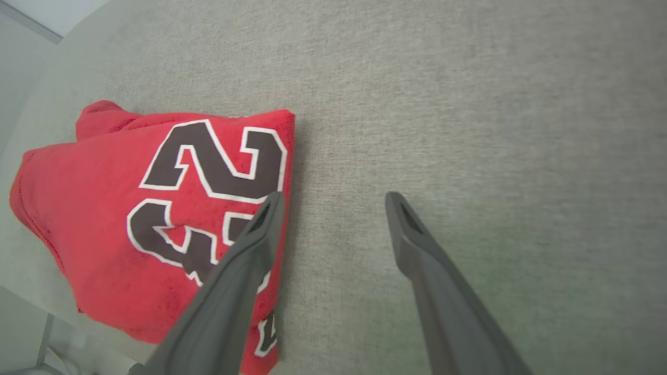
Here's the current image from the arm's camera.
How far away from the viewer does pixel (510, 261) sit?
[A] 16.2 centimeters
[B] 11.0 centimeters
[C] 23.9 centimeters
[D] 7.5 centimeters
B
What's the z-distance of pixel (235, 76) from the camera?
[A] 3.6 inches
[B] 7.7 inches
B
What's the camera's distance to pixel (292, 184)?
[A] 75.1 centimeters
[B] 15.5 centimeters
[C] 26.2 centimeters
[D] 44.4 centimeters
B
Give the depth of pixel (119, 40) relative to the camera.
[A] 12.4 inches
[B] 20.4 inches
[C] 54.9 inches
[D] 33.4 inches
A
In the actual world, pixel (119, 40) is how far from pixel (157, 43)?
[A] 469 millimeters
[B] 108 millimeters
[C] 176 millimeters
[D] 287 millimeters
B
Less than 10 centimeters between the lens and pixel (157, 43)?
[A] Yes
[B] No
B
